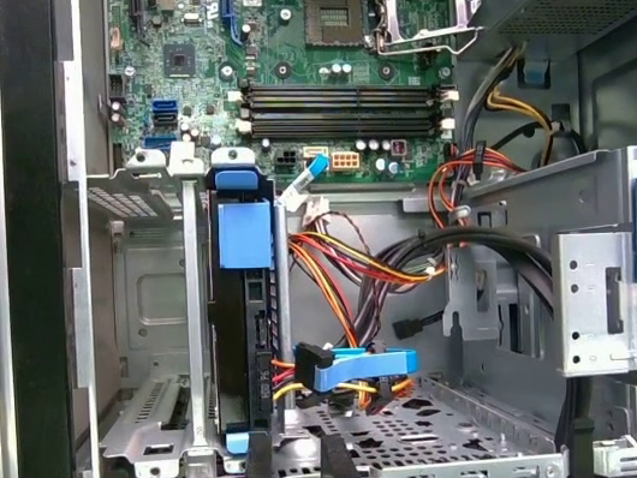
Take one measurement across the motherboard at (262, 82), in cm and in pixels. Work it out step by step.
Physical size: about 23.9 cm
Edges: (109, 82), (450, 82)
Size in the image = 450 - 109 = 341 px
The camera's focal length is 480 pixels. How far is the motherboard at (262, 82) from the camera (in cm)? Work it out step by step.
Depth = focal length * physical size / size in the image = 480 * 23.9 / 341 = 33.6 cm
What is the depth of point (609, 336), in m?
0.199
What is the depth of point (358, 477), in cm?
12.0
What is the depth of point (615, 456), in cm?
19.5
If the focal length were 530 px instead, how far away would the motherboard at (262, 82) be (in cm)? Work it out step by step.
Depth = focal length * physical size / size in the image = 530 * 23.9 / 341 = 37.1 cm
